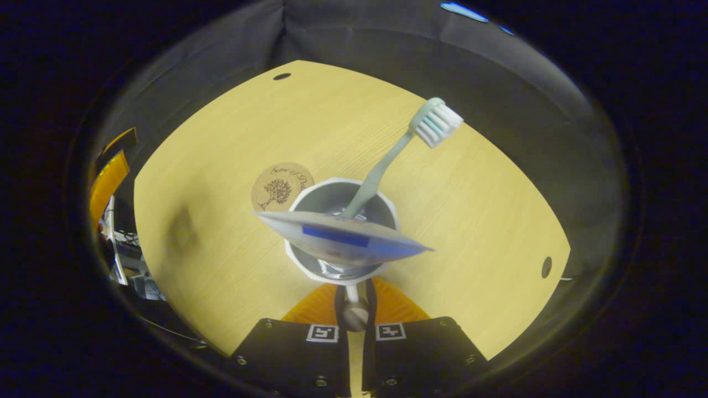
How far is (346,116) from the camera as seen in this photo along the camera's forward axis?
0.303m

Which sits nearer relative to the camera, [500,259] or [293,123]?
[500,259]

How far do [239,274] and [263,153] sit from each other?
0.229 m

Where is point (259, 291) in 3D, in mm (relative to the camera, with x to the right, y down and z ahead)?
(-133, 137, 195)

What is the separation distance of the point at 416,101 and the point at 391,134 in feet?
0.520

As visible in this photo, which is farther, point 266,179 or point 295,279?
point 266,179

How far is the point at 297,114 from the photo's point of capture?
1.005 ft

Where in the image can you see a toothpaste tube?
(343, 240)

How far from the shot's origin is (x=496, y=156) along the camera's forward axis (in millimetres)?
279

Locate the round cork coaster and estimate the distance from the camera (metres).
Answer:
(281, 185), 0.250 metres

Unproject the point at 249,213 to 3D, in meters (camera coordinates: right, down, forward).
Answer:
(-0.158, 0.015, 0.235)

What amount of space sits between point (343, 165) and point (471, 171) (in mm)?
225

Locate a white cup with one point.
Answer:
(386, 205)

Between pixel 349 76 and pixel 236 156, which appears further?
pixel 349 76

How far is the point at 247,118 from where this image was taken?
1.009ft

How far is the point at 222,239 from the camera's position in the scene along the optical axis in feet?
0.715

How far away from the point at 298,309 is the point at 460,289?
22.0 cm

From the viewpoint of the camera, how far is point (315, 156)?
26.8 cm

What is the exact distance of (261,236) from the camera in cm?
22.3

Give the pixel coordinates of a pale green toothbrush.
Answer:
(374, 178)

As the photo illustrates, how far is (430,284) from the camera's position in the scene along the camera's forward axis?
199mm
